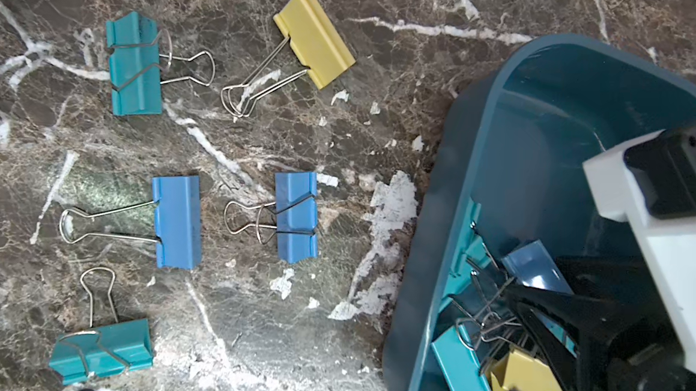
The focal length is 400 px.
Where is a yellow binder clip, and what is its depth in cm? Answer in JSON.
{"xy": [309, 32], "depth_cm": 24.1}
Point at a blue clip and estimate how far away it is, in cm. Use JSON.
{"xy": [97, 352], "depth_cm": 22.6}
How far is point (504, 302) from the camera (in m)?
0.272
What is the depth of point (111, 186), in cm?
24.2
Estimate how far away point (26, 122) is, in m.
0.233
